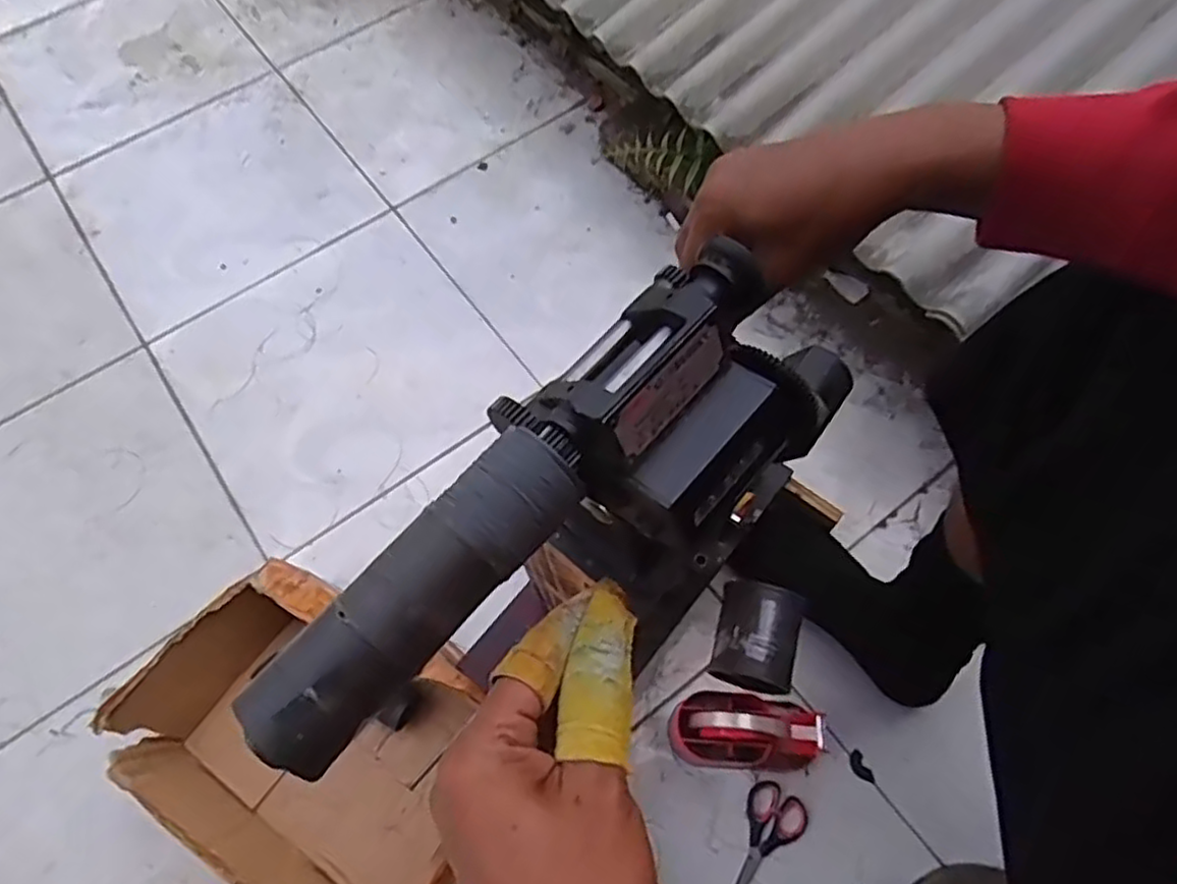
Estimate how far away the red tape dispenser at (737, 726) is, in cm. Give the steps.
Edges: (668, 726), (823, 736)
True size ~ 15.8 cm
Size in pixels = sqrt((823 - 668)**2 + (736 - 726)**2) = 155 px
Focal length ~ 710 px
Distance from the camera = focal length * true size / size in pixels = 710 * 15.8 / 155 = 72.4 cm
